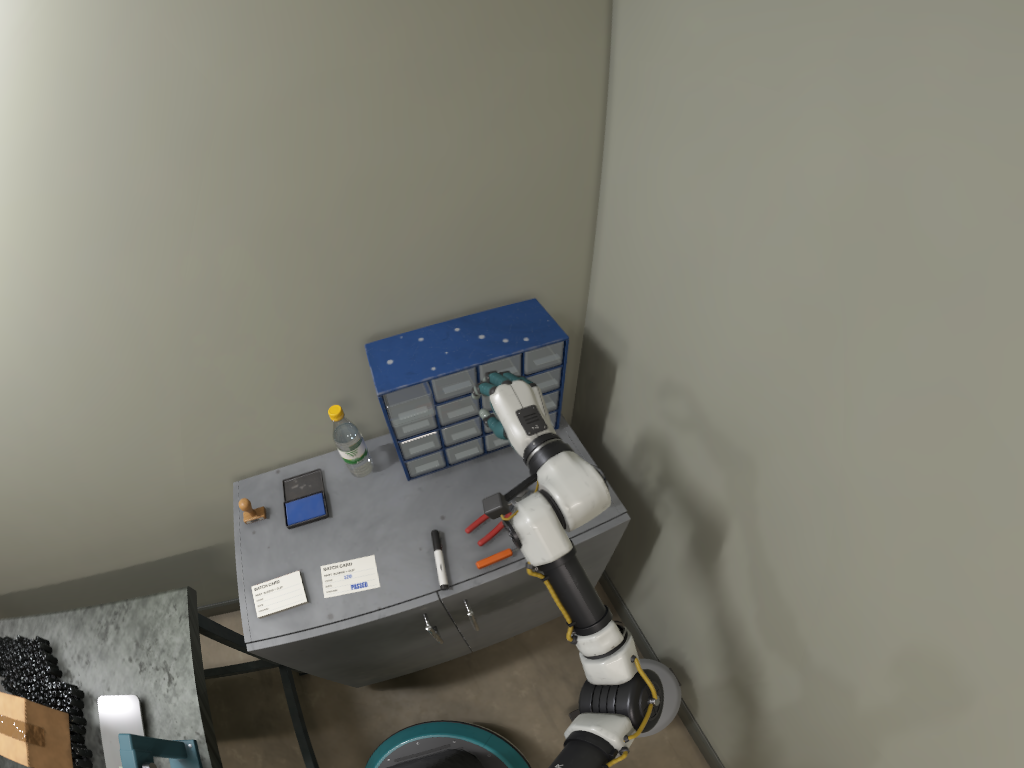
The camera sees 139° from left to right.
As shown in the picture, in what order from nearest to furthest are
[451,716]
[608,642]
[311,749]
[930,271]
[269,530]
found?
[930,271] < [608,642] < [269,530] < [311,749] < [451,716]

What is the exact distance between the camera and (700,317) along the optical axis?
69.7cm

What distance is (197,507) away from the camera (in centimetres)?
94.8

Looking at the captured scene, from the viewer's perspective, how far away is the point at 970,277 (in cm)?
24.2

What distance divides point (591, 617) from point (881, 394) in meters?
0.471

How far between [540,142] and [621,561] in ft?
4.164

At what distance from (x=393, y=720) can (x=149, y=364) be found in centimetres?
138.5

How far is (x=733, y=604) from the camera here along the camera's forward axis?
2.573 feet

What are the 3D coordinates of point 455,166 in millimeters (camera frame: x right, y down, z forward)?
(-103, -395, 695)

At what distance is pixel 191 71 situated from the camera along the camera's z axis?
1.250ft

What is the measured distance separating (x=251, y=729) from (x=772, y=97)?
7.470ft

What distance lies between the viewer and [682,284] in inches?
28.13

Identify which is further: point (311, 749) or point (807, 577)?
point (311, 749)

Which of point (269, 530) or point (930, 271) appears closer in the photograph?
point (930, 271)

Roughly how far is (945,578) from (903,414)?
0.245m

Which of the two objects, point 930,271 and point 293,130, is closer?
point 930,271

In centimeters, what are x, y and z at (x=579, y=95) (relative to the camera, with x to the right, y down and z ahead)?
(13.0, -55.7, 67.8)

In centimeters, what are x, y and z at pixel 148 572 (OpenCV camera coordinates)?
(-131.5, 68.2, 102.0)

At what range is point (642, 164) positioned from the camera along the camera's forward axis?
69.4 centimetres

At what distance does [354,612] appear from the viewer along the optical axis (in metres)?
0.731

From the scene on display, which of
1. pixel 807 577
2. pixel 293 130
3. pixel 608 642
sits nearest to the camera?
pixel 608 642

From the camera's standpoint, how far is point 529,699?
1222mm

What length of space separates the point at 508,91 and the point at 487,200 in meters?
0.219
